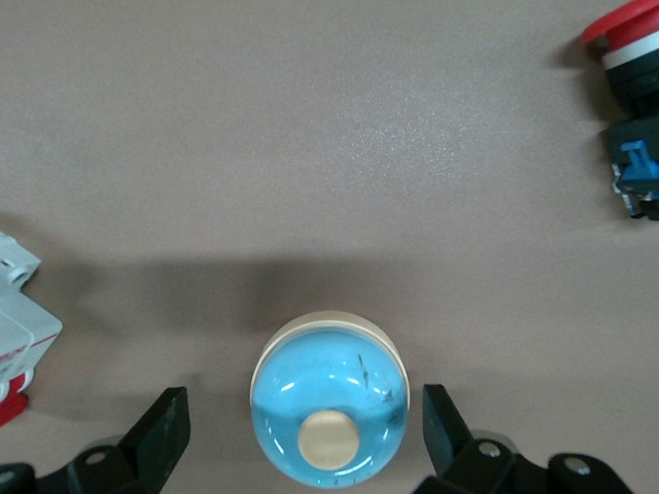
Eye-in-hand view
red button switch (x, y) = (629, 93)
